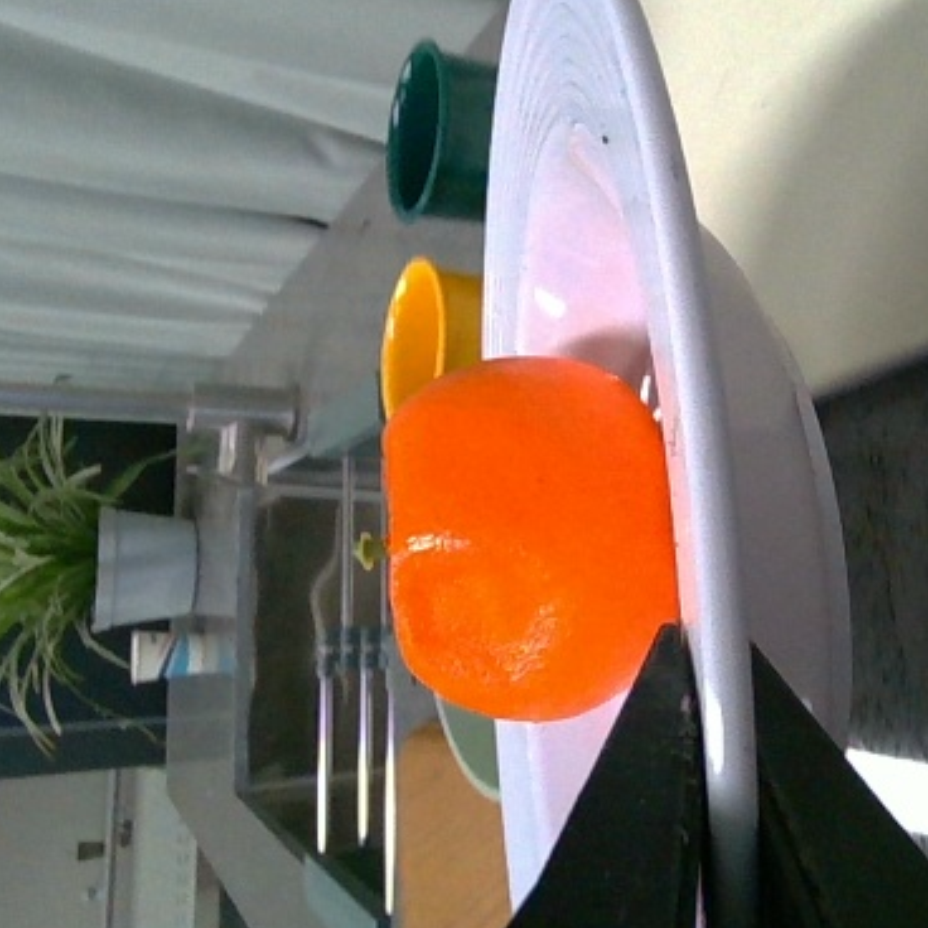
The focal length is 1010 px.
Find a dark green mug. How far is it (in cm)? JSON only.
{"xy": [442, 114], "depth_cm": 37.6}
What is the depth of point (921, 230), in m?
0.235
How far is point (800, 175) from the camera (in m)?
0.276
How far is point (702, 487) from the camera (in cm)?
8.3
